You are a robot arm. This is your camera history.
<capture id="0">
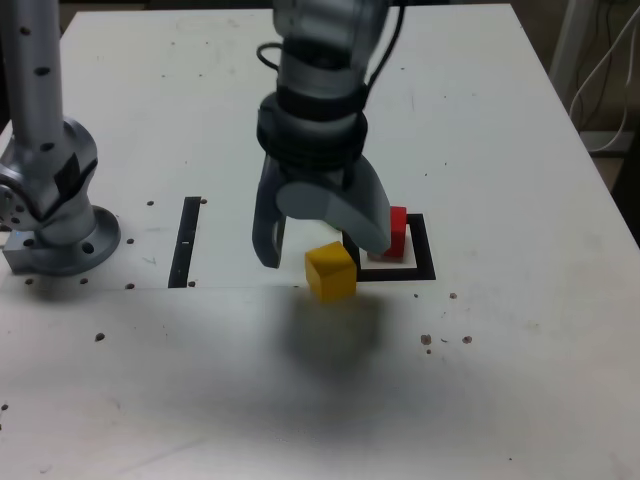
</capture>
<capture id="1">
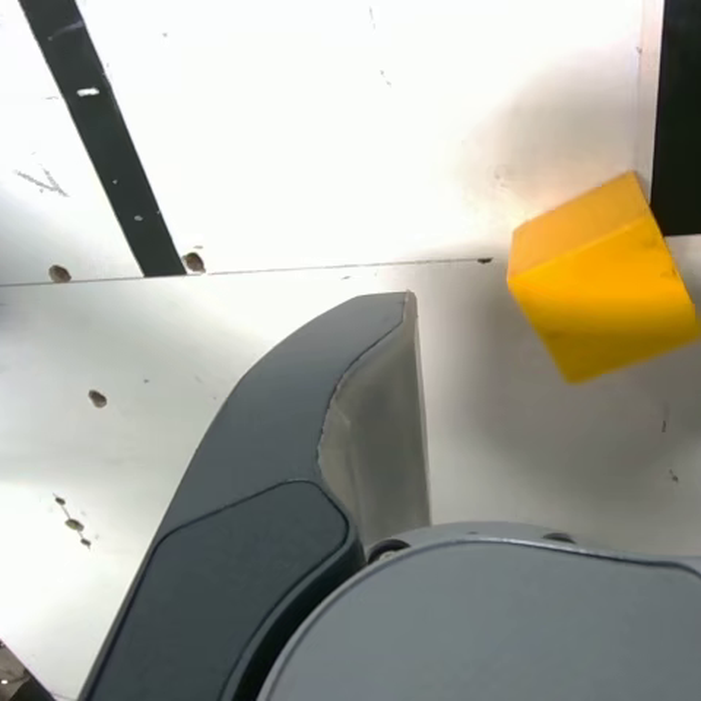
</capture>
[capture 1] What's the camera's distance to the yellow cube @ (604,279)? That's 14.7cm.
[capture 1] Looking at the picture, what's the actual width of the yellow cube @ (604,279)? About 3.9cm.
